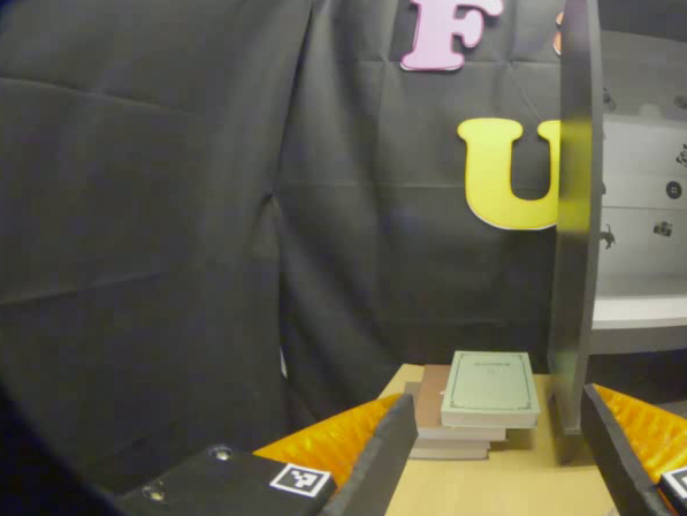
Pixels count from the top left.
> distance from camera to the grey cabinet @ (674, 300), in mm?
412 millimetres, roughly.
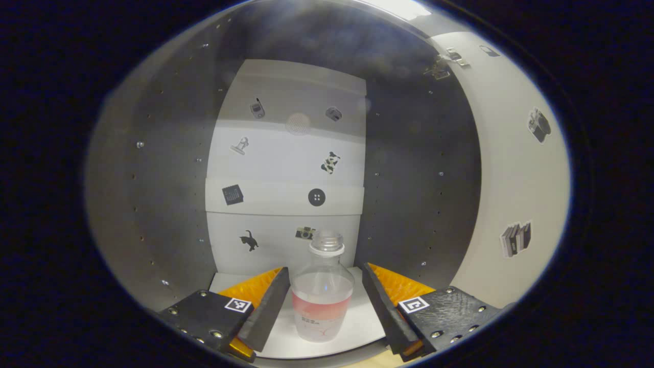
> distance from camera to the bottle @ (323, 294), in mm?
113 millimetres, roughly.
